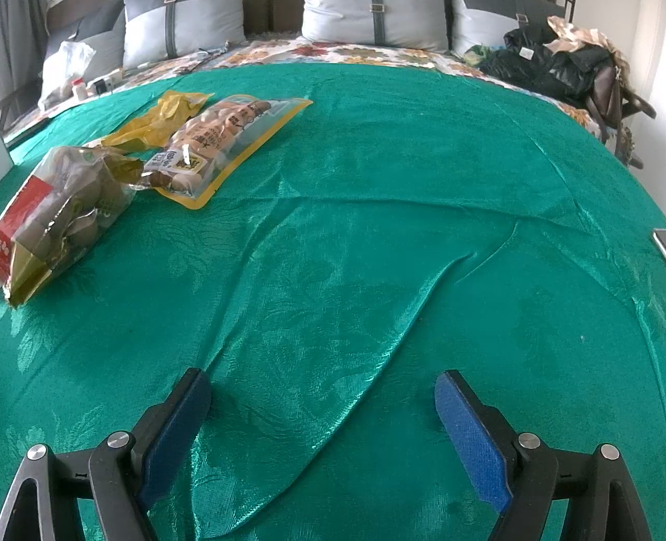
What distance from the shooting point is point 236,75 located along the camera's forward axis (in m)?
0.404

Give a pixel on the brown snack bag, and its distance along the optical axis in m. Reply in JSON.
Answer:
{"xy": [57, 220], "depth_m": 0.129}

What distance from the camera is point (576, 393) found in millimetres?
111

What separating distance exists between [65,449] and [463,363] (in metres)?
0.182

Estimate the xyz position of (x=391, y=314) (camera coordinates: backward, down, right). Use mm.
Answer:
(-139, 19, 26)

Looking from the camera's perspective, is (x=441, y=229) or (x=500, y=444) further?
(x=441, y=229)

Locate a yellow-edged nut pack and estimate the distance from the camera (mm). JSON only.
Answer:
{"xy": [225, 139], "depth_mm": 209}

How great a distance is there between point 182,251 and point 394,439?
14.1 centimetres

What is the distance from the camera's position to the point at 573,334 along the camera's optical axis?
0.132 metres

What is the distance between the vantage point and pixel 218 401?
11.1cm

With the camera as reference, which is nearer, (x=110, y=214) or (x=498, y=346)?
(x=498, y=346)

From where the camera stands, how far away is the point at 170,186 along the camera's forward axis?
18.7 centimetres

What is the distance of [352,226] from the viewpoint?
17.5 cm

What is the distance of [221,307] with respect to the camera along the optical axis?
13.9 cm

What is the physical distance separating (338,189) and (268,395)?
0.437ft

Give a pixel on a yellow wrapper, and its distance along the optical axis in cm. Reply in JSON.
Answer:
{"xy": [163, 117], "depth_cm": 25.4}

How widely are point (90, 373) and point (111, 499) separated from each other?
98 millimetres

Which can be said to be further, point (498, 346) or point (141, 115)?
point (141, 115)

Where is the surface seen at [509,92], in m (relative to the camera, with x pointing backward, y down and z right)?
(-0.418, -0.303, 0.300)

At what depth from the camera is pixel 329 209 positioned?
185 mm
